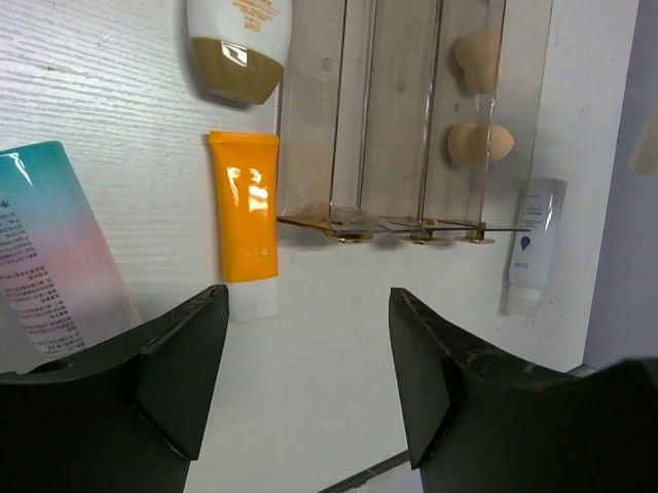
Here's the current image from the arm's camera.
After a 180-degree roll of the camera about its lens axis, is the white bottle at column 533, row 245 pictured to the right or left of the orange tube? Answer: left
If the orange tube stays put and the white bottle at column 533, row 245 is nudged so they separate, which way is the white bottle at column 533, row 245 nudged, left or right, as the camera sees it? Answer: right
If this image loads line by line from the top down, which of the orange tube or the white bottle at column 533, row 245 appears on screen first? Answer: the orange tube
